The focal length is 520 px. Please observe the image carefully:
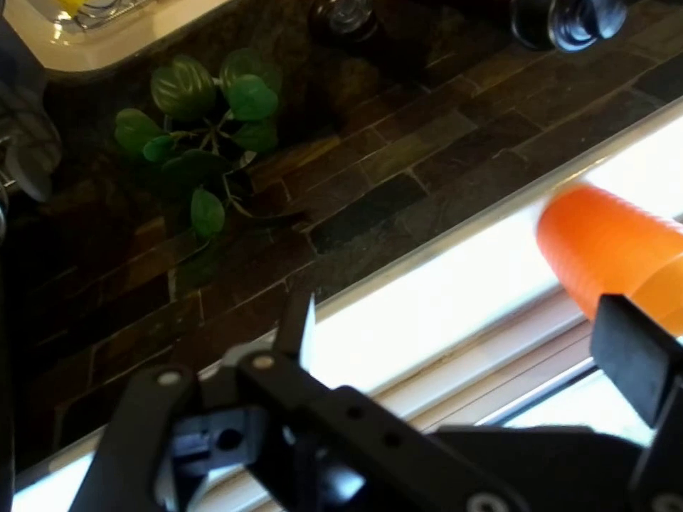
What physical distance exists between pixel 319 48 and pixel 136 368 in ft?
1.101

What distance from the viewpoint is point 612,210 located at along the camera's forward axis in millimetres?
300

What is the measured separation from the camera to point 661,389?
12.5 cm

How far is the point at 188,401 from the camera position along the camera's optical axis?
0.103 m

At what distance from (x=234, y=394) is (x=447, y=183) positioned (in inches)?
12.84

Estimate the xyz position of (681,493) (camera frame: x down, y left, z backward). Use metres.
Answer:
(0.032, -0.046, -0.070)

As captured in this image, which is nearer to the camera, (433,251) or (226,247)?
(433,251)

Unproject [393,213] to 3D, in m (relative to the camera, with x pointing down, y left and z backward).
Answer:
(-0.033, -0.041, -0.409)

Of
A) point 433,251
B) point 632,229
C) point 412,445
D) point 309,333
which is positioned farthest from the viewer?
point 433,251

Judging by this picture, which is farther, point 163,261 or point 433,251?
point 163,261

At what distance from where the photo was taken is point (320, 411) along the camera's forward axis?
0.299 ft

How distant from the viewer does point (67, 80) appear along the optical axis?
44.8 cm

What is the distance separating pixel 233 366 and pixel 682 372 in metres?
0.102

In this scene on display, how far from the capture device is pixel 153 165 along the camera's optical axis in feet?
1.283

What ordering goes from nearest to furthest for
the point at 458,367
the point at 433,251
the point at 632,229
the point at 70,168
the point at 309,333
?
the point at 309,333
the point at 632,229
the point at 433,251
the point at 458,367
the point at 70,168

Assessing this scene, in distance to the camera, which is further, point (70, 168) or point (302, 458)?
point (70, 168)

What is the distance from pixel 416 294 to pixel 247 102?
183mm

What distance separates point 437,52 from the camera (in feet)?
1.804

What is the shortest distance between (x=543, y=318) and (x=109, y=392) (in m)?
0.335

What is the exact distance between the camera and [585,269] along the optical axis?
0.294m

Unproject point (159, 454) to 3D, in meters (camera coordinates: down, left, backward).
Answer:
(0.033, 0.030, -0.088)

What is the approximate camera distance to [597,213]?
30.4 centimetres

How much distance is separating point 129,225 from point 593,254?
17.55 inches
